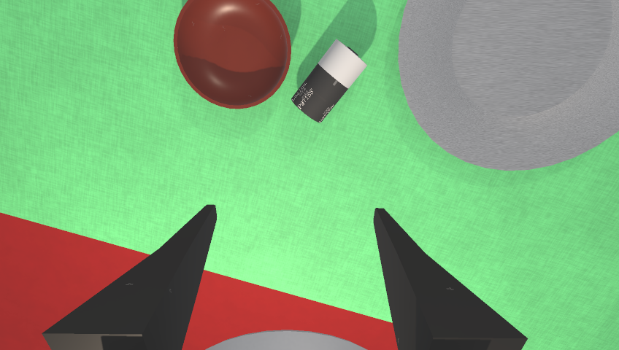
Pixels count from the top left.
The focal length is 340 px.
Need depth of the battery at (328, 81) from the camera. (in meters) 0.270 meters
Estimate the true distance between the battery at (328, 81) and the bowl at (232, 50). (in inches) 3.6 inches
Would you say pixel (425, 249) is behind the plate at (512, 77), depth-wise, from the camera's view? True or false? true
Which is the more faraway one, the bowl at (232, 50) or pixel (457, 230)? pixel (457, 230)
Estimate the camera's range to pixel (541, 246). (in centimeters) 34.9 centimeters
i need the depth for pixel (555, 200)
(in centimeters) 33.0 centimeters
